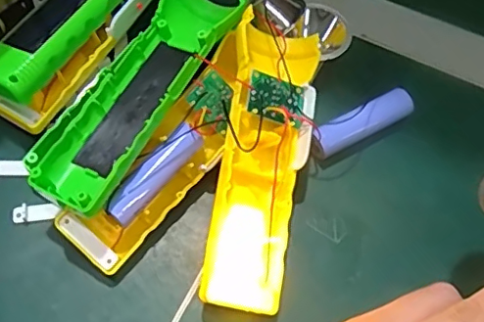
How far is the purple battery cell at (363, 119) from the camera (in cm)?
33.7
